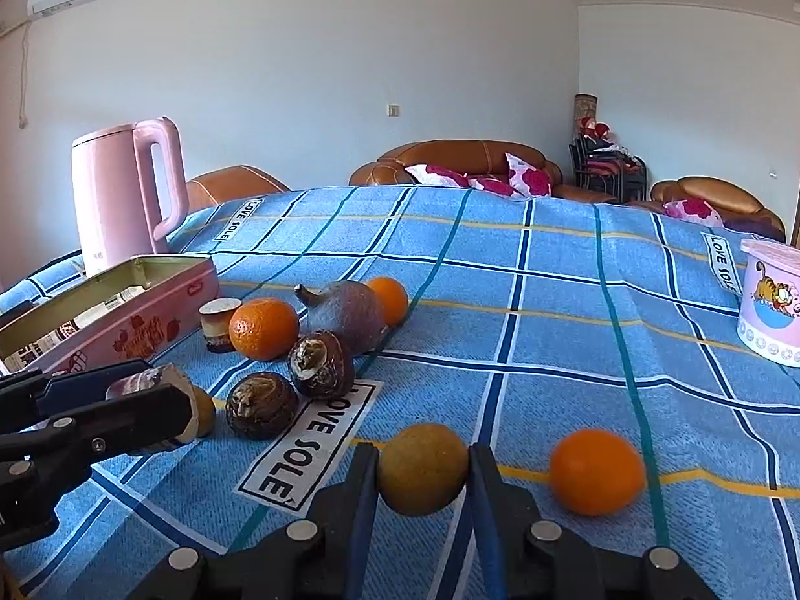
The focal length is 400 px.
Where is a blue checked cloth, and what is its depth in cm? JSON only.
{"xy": [609, 327], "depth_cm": 26.5}
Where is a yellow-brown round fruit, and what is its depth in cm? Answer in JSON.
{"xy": [422, 479], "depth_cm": 10.3}
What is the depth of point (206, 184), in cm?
119.1
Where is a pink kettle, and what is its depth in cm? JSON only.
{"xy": [127, 191], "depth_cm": 38.5}
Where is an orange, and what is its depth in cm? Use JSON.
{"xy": [597, 472], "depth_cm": 12.8}
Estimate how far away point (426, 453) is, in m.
0.11
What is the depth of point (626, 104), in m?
3.19
